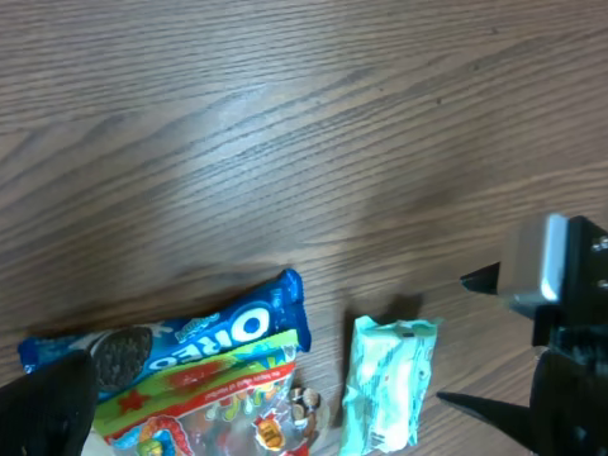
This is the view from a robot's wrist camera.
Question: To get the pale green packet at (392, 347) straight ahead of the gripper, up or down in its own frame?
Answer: down

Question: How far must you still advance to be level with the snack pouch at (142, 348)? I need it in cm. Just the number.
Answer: 13.2

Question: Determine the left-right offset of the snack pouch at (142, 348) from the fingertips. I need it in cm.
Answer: 10.6 to the left

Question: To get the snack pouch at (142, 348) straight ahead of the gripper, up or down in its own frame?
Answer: down

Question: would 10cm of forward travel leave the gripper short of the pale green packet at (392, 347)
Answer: Yes

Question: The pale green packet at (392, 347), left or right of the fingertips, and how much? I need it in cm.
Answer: 6.6 to the right

